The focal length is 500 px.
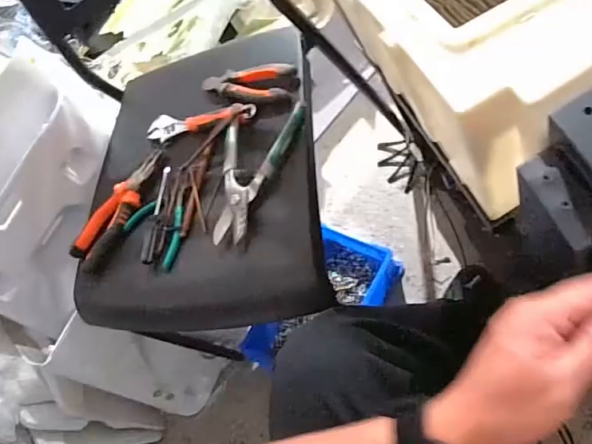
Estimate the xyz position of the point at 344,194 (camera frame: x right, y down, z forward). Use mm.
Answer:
(105, -60, 1073)

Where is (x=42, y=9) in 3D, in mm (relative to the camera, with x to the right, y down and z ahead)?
(-389, -311, 621)

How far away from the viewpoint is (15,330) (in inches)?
33.69

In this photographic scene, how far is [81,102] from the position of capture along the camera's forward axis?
74.2 centimetres

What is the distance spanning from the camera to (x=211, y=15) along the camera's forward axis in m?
0.927

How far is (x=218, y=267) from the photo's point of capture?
57.1 centimetres

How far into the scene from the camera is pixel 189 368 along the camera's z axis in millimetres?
948

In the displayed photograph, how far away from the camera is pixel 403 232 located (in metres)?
0.983

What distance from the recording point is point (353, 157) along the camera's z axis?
1087 mm

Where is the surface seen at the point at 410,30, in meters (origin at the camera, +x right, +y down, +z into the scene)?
(0.093, -0.160, 0.381)

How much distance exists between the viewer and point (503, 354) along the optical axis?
0.224 m

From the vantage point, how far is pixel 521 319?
22.6cm
